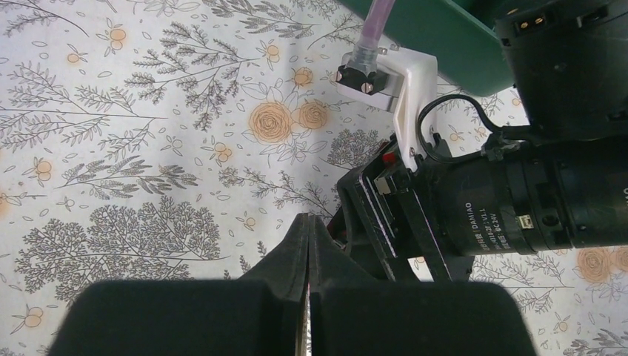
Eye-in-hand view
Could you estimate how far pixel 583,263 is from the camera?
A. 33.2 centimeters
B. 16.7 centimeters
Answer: A.
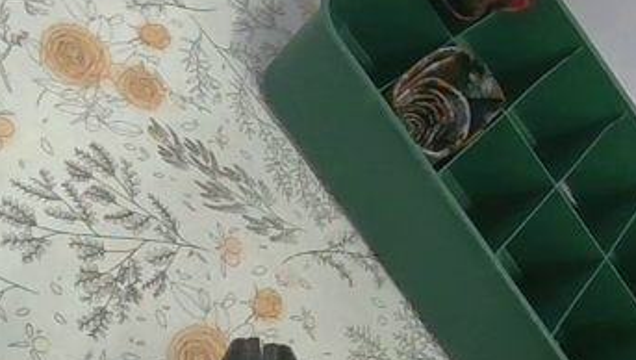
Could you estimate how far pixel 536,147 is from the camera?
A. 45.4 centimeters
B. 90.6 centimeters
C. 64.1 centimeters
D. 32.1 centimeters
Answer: C.
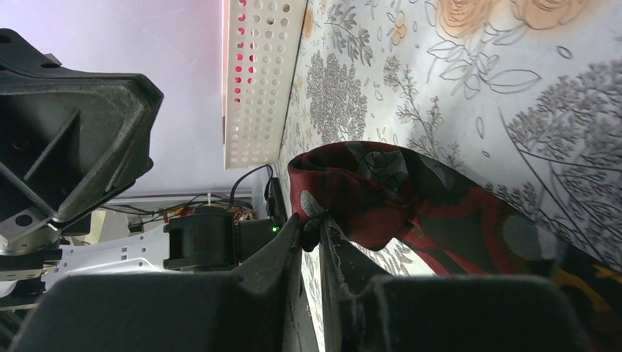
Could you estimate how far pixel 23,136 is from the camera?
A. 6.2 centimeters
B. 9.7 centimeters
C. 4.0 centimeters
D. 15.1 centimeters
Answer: D.
